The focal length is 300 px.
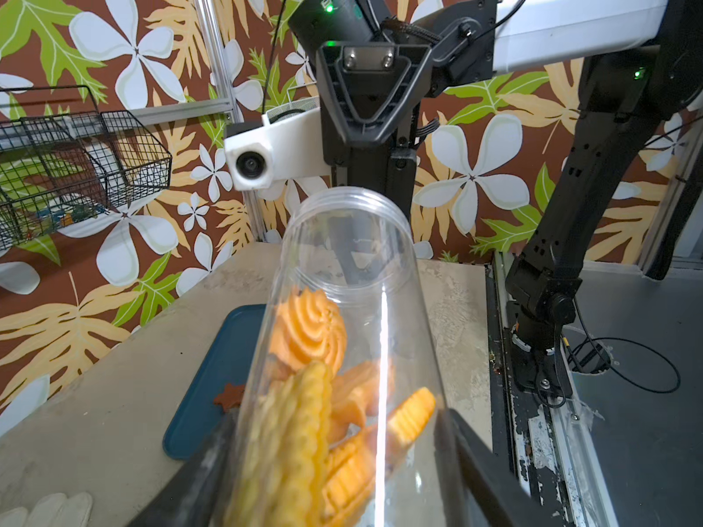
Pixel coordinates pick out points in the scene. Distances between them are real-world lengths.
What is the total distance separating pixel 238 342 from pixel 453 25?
21.91 inches

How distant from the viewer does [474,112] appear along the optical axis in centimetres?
64.1

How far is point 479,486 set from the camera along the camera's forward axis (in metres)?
0.070

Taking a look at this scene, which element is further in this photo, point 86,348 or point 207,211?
point 207,211

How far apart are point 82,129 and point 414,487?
2.306 feet

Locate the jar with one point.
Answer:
(347, 273)

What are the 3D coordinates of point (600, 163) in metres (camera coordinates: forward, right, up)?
(0.341, 0.280, 0.106)

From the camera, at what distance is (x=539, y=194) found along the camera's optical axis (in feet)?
2.217

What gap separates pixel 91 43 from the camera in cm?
51.9

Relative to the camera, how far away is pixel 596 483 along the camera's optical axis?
0.346 metres

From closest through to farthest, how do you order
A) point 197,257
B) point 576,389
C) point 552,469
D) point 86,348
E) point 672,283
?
point 552,469, point 576,389, point 86,348, point 672,283, point 197,257

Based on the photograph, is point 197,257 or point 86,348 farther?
point 197,257

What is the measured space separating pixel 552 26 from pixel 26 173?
0.721m

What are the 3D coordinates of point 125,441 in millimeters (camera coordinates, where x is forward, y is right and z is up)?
(424, -332, -244)

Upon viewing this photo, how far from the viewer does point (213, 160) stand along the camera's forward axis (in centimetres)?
81.2

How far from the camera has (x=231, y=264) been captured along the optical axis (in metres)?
0.841

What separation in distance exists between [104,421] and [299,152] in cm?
52.2

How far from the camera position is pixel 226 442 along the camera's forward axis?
0.079m
